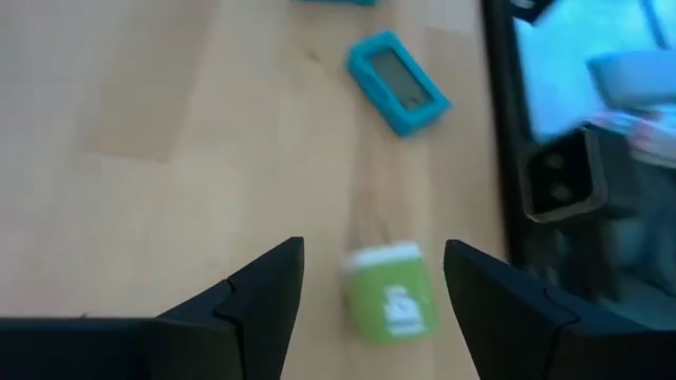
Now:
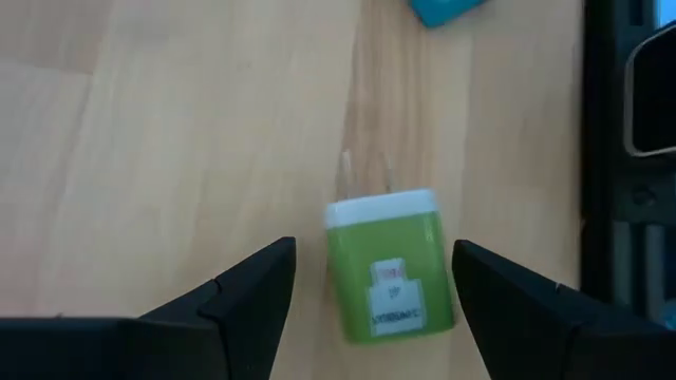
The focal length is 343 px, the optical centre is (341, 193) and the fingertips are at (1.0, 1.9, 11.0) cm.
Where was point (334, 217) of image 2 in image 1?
[352, 261]
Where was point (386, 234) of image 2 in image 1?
[392, 272]
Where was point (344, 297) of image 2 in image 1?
[367, 312]
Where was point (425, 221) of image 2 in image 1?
[415, 263]
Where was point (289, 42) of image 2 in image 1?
[309, 144]
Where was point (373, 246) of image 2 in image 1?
[384, 279]
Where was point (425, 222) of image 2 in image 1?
[415, 264]
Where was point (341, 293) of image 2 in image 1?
[364, 311]
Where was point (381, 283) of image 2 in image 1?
[394, 302]
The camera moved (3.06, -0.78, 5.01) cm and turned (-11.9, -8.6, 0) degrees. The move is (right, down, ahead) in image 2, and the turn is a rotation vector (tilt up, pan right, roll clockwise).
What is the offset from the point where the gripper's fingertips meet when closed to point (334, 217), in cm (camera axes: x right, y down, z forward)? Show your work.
Same point in image 1: (352, 261)
Lens distortion: small
Corrected for the turn = (352, 261) rotated by (11.9, 8.6, 0) degrees = (404, 189)
Shift in x = 404 − 334 = 70 px
Pixels from centre = 404 − 341 = 63 px
Depth = (focal length × move right − pixels from centre × move ahead) / shift = (343 × 3.06 − 63 × 5.01) / 70 = (1049.58 − 315.63) / 70 = 733.95 / 70 = 10.5 cm
Right of the camera = (x − centre x) × depth / focal length = (334 − 341) × 10.5 / 343 = -0.2 cm
Down from the camera = (y − centre y) × depth / focal length = (217 − 193) × 10.5 / 343 = 0.7 cm
Offset = (right, down, depth) − fingertips = (-0.2, 0.7, 10.5) − (1.0, 1.9, 11.0) = (-1.2, -1.2, -0.5) cm
Between the fingers? maybe
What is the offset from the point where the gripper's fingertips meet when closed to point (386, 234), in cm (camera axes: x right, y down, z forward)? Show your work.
Same point in image 1: (392, 272)
Lens distortion: small
Corrected for the turn = (392, 272) rotated by (11.9, 8.6, 0) degrees = (444, 201)
Shift in x = 444 − 386 = 58 px
Pixels from centre = 444 − 341 = 103 px
Depth = (focal length × move right − pixels from centre × move ahead) / shift = (343 × 3.06 − 103 × 5.01) / 58 = (1049.58 − 516.03) / 58 = 533.55 / 58 = 9.2 cm
Right of the camera = (x − centre x) × depth / focal length = (386 − 341) × 9.2 / 343 = 1.2 cm
Down from the camera = (y − centre y) × depth / focal length = (234 − 193) × 9.2 / 343 = 1.1 cm
Offset = (right, down, depth) − fingertips = (1.2, 1.1, 9.2) − (1.0, 1.9, 11.0) = (0.2, -0.8, -1.8) cm
Between the fingers? maybe
